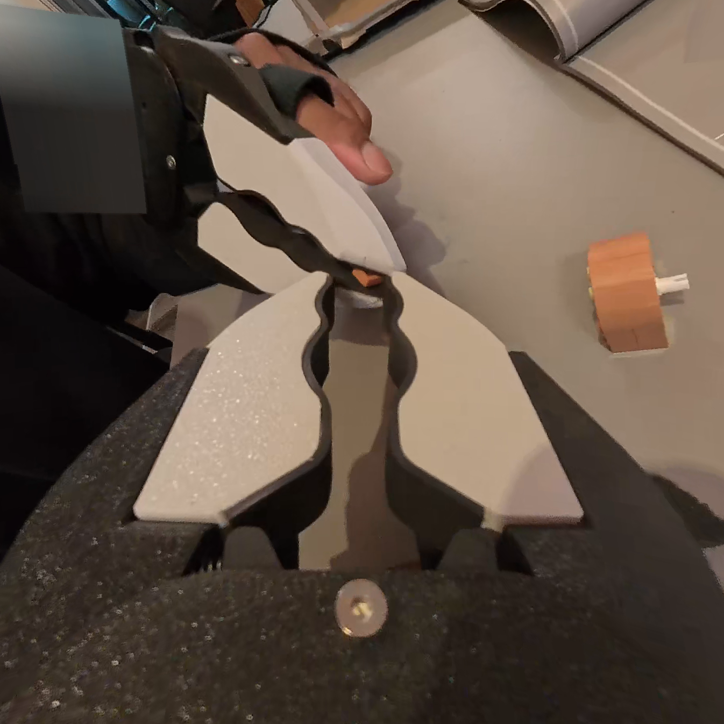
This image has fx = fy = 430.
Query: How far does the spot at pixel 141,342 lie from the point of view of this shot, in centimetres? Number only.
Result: 39.3
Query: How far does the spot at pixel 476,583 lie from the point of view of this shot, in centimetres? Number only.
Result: 5.6
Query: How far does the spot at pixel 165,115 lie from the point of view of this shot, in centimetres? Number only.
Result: 15.3
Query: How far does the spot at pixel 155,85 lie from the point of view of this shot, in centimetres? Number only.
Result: 14.8
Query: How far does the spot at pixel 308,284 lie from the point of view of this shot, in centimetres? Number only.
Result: 11.6
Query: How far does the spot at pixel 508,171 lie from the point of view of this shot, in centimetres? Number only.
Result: 20.4
